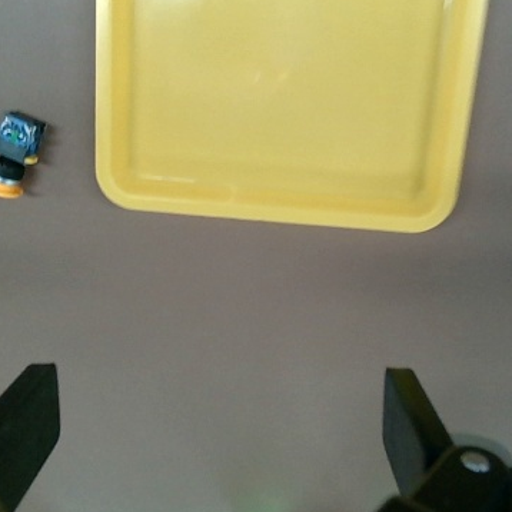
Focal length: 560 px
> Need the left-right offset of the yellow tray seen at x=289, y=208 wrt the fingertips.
Right by 0.038 metres.
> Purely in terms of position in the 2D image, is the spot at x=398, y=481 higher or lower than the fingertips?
Lower.
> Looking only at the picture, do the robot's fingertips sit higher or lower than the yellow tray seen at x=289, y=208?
Lower.
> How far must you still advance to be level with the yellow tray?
0.350 metres.
